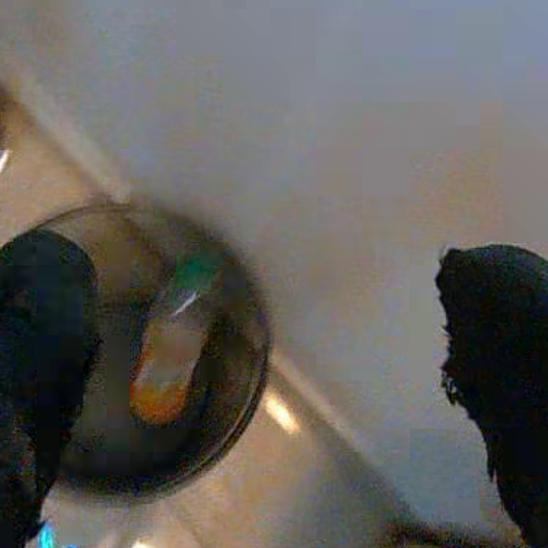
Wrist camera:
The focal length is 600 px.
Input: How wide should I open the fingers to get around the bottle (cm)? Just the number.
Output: 6.2
